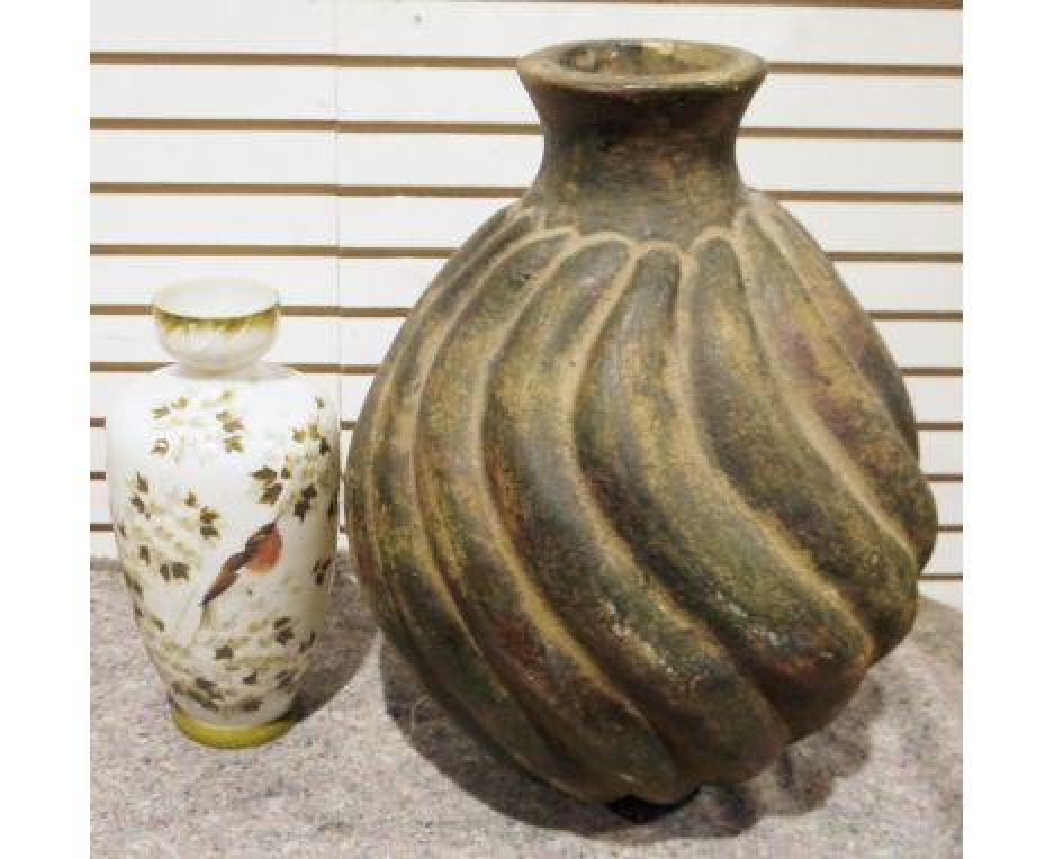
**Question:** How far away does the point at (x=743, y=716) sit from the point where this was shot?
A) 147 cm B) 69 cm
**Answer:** A) 147 cm

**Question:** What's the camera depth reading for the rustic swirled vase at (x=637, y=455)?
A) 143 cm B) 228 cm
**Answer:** A) 143 cm

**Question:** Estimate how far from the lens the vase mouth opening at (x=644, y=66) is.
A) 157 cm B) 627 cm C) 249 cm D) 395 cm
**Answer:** A) 157 cm

